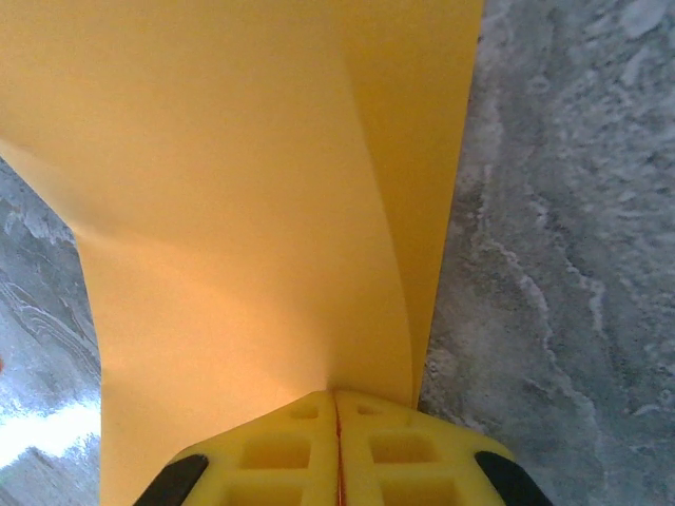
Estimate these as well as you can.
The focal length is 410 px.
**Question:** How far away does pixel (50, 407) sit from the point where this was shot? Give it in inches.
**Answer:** About 6.7 in.

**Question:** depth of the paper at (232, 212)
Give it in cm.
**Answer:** About 8.3 cm.

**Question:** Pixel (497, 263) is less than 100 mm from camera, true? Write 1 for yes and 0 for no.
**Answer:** 1

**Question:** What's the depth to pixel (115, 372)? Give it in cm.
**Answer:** About 13.1 cm.

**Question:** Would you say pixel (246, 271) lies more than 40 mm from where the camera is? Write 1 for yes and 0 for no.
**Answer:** 1

